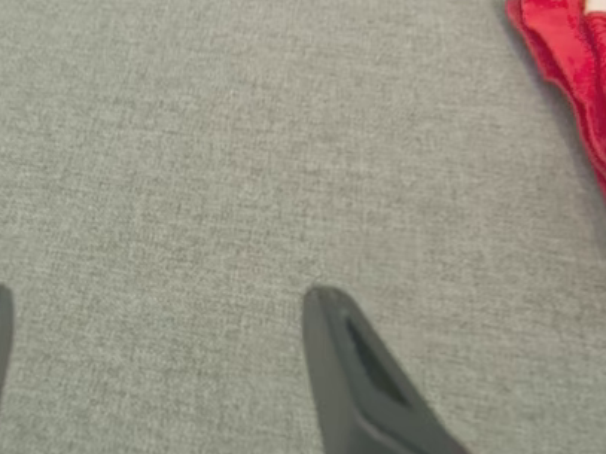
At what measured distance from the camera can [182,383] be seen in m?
0.16

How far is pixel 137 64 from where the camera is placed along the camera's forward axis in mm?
233

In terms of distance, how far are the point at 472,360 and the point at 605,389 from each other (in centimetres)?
2.9

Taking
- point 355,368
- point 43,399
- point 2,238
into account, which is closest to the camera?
point 355,368

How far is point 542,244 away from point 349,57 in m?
0.09

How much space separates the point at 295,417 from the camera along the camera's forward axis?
0.517 ft

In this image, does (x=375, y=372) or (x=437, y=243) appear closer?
(x=375, y=372)

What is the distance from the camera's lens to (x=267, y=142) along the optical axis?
0.21 metres

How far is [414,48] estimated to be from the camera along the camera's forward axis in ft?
0.85

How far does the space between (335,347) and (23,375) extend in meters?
0.09

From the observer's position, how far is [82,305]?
0.17 meters

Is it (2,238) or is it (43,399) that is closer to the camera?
(43,399)

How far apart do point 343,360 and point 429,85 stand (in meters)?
0.17

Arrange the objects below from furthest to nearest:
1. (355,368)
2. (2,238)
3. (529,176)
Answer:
(529,176) → (2,238) → (355,368)

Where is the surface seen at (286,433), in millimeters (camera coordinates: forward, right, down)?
(155, -3, 44)

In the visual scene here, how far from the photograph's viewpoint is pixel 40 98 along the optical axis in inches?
8.44

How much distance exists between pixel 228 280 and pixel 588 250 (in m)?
0.09

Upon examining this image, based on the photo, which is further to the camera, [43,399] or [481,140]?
[481,140]

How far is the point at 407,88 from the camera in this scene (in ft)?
0.79

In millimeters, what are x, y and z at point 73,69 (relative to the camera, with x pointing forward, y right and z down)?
(227, -73, -52)

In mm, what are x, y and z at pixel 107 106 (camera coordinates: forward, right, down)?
(216, -58, -38)

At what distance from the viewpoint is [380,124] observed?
228 millimetres

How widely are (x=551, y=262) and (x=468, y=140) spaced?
4.7cm
